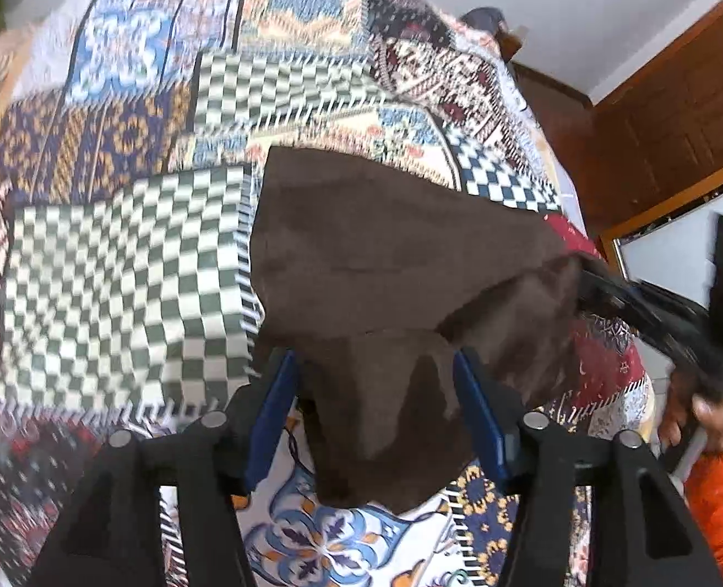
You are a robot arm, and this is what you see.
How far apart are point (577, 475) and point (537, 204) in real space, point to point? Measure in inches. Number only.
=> 11.5
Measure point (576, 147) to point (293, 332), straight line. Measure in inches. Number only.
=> 74.3
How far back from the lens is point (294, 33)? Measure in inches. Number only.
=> 12.9
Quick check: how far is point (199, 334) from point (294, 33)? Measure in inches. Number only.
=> 14.8
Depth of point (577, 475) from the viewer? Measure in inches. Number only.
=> 2.4
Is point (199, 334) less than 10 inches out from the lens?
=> yes
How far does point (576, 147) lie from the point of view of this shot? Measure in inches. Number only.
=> 56.1
